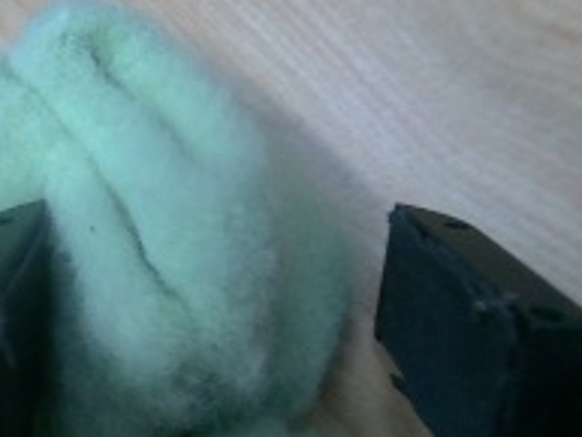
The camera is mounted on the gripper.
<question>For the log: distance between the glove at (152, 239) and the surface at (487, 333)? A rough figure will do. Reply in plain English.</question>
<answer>That's roughly 45 millimeters.</answer>
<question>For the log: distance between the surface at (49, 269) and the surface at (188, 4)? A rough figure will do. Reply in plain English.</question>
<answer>That's roughly 84 millimeters.</answer>
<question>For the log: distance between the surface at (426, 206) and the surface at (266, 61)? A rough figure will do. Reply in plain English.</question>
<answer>That's roughly 44 millimeters.</answer>
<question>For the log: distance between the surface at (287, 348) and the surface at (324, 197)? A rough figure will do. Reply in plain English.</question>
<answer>That's roughly 32 millimeters.</answer>
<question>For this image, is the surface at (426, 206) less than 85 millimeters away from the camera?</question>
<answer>no</answer>
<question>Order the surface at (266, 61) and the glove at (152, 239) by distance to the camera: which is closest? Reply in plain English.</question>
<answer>The glove at (152, 239) is closer to the camera.</answer>
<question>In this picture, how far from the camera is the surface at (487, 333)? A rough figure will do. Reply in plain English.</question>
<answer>The depth is 75 millimeters.</answer>
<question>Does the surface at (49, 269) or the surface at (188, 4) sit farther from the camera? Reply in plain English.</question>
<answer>The surface at (188, 4) is farther.</answer>
